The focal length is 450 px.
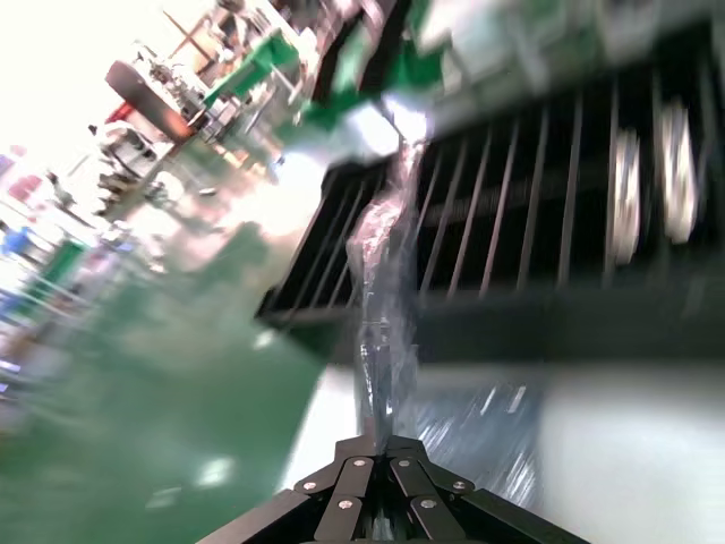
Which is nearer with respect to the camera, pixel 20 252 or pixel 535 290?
pixel 535 290

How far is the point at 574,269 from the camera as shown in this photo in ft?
1.35

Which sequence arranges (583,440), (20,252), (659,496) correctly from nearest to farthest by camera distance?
1. (659,496)
2. (583,440)
3. (20,252)

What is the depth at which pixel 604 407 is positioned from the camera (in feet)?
1.42

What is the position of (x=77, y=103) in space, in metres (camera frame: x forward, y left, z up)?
(6.508, 4.174, 2.459)

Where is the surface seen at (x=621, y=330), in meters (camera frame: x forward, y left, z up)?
(0.387, -0.230, -0.053)

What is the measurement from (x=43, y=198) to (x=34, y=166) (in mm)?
503

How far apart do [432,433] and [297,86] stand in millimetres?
5750

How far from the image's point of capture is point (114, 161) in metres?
4.52

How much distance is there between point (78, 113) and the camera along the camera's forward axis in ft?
21.46

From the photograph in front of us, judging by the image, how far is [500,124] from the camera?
23.24 inches

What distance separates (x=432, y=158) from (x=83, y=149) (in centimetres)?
750.0

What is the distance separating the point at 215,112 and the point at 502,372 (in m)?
6.74

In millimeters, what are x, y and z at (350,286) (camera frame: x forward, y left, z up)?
(623, 12, -23)

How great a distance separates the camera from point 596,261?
42.8 cm

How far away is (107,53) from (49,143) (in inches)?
63.79

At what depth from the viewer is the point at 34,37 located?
6112 millimetres

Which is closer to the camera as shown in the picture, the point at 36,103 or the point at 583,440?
the point at 583,440

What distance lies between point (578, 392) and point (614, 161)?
237 millimetres

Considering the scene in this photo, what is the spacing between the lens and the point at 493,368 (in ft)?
1.74

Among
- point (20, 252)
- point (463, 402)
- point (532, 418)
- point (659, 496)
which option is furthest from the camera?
point (20, 252)

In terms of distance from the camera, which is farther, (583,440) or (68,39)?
(68,39)

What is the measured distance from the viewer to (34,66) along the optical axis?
615.4 centimetres
